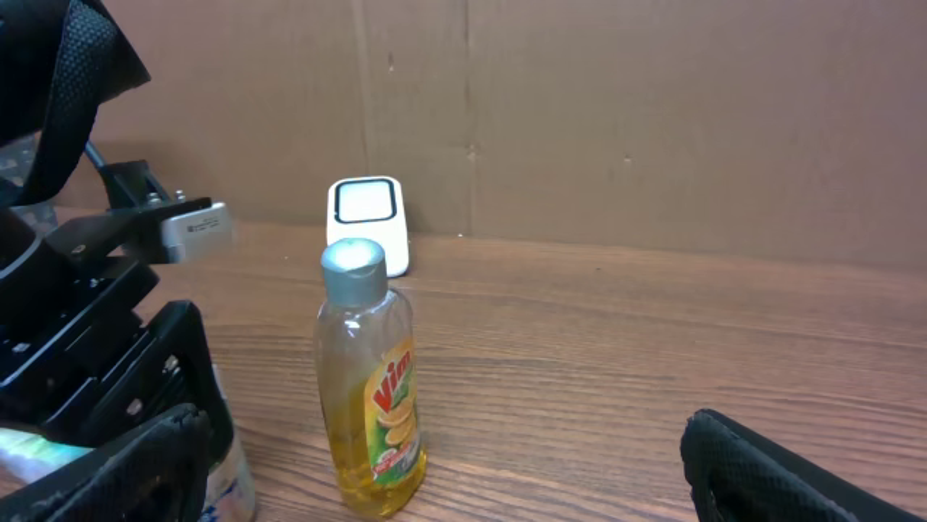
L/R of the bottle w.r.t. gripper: left
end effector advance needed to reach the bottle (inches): 4.8
